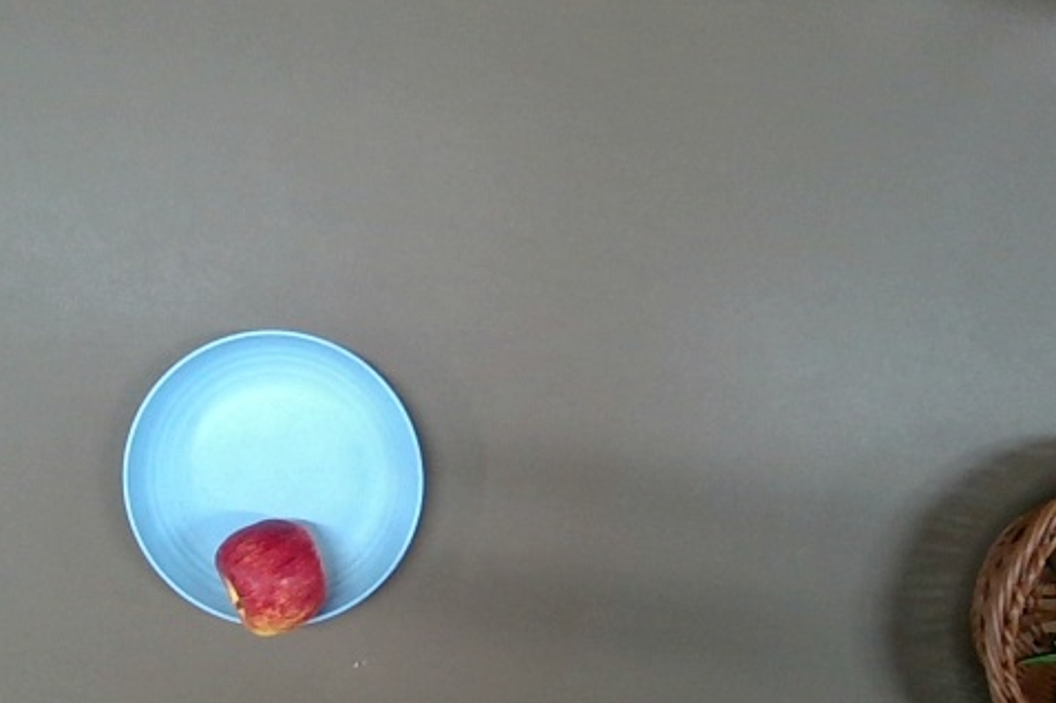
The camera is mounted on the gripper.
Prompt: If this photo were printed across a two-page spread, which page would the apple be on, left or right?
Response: left

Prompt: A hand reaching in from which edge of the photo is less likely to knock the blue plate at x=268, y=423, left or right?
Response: right

